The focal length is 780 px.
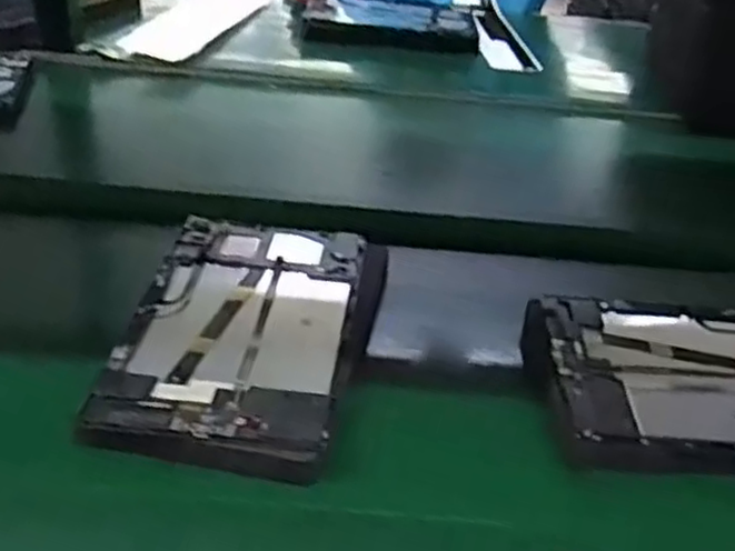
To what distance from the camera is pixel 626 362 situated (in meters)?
0.538

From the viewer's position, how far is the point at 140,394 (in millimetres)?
486

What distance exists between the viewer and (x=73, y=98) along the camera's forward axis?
1033 mm

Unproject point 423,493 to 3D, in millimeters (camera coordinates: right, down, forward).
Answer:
(33, 128, 458)

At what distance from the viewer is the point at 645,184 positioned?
105.4 cm

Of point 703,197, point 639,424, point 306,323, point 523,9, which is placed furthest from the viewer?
point 523,9

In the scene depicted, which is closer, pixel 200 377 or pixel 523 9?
pixel 200 377

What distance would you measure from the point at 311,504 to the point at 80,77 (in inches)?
29.85

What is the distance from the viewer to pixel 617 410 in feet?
1.638

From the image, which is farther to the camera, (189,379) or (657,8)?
(657,8)

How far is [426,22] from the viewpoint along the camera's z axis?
109.0cm

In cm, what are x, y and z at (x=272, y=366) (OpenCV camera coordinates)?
(-6.2, 6.0, 51.8)

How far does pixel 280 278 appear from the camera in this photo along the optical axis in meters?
0.605

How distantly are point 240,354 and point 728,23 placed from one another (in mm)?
683

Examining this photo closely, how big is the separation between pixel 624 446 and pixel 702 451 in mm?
49

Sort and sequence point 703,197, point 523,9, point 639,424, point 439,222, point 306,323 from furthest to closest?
point 523,9, point 703,197, point 439,222, point 306,323, point 639,424

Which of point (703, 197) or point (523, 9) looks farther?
point (523, 9)

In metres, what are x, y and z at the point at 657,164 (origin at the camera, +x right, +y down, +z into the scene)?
(0.383, -0.146, 1.021)

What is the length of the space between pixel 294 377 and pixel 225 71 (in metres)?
0.588

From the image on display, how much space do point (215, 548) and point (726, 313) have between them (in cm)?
40.9

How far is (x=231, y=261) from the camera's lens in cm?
61.7

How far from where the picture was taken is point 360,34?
3.610ft

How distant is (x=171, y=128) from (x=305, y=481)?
0.782m
